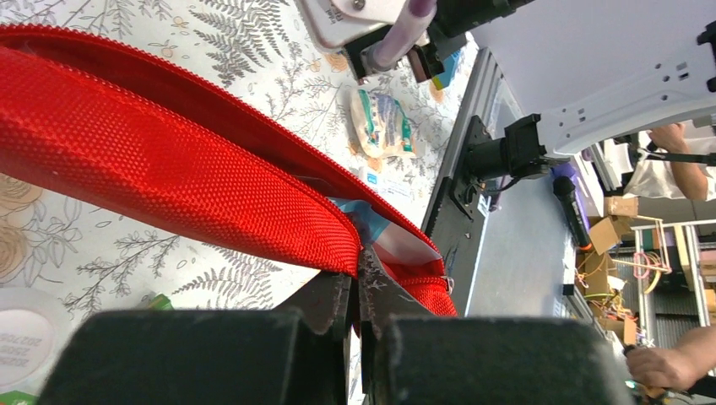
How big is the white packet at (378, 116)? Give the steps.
Actual span ≈ 8.3 cm
Edges: (368, 92), (394, 155)
Span in the image = √((394 − 368)² + (155 − 92)²) = 68 px
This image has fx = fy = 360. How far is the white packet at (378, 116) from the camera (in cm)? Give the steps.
Distance from the camera = focal length × actual span / span in the image = 360 × 8.3 / 68 = 43.9 cm
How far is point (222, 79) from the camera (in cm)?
32.8
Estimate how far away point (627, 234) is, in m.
3.658
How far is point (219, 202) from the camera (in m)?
0.086
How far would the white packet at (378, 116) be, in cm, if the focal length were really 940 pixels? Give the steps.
Distance from the camera = focal length × actual span / span in the image = 940 × 8.3 / 68 = 114.7 cm
